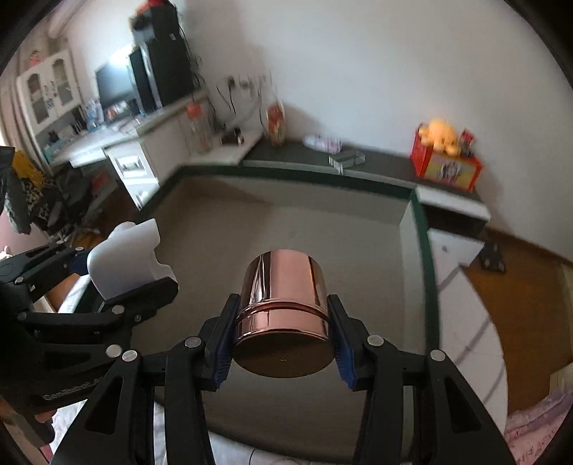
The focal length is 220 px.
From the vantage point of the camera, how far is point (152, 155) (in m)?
0.756

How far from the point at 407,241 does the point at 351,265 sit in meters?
0.061

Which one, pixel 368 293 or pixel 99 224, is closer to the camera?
pixel 368 293

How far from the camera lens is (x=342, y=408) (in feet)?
0.405

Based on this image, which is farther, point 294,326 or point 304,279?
point 304,279

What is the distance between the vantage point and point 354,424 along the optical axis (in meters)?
0.113

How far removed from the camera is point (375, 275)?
19.3cm

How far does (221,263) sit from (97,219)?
6.706ft

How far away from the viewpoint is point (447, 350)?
0.137 metres

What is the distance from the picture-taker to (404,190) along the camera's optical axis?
0.650 feet

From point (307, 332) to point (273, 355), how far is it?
19 mm

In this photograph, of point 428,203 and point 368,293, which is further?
point 428,203

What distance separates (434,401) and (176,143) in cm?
111.7

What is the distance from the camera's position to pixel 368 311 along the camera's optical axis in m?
0.171

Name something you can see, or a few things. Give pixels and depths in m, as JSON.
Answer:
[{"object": "copper tin", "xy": [285, 300], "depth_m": 0.088}]

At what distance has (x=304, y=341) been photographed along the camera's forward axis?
79 millimetres

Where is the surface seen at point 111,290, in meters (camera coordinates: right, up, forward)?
(-0.104, -0.027, 0.104)

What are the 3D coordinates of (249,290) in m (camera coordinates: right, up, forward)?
(-0.015, -0.021, 0.101)
